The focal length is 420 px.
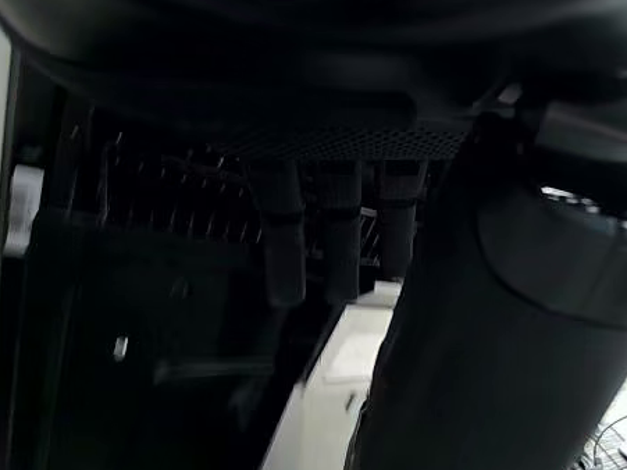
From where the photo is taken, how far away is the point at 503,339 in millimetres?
70

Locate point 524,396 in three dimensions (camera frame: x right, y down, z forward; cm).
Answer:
(3.8, 3.0, 7.2)

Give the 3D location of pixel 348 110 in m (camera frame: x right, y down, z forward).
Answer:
(0.005, -0.018, 0.062)

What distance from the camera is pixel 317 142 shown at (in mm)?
83

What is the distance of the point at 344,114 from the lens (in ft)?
0.206

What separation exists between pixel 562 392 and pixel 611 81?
0.173 ft

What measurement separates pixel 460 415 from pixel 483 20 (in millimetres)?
69

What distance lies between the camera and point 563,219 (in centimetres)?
5.9

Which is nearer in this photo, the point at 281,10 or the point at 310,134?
the point at 281,10

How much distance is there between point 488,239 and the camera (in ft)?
0.214

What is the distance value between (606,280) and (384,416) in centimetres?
5.6

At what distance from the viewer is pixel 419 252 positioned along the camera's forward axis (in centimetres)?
8.1

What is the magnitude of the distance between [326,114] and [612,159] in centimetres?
4.3

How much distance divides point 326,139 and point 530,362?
0.181 feet

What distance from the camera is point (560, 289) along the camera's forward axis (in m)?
0.063

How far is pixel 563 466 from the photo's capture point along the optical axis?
78 mm

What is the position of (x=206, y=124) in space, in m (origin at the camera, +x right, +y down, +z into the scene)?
(-0.016, -0.017, 0.066)

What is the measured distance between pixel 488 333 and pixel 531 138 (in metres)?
0.034

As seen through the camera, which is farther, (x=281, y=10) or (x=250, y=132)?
(x=250, y=132)

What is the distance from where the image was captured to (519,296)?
66 mm

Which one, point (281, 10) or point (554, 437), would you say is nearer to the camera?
point (281, 10)
